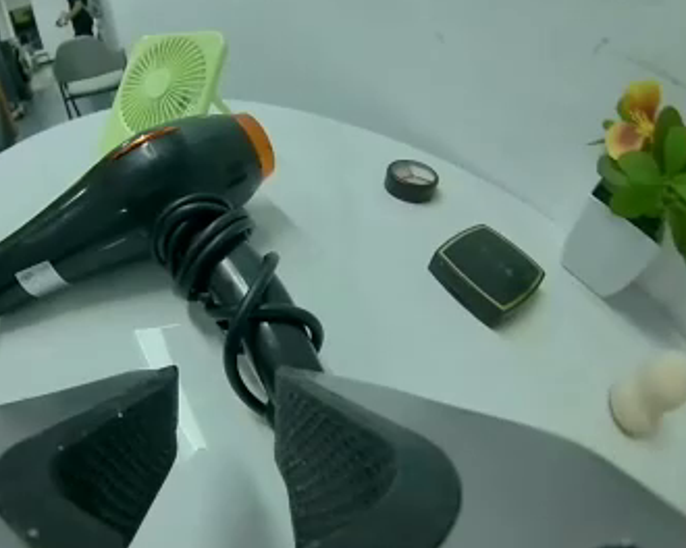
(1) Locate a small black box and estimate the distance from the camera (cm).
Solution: (487, 270), 23.0 centimetres
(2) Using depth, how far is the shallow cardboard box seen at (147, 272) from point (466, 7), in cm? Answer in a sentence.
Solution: I can't find the shallow cardboard box in this picture.
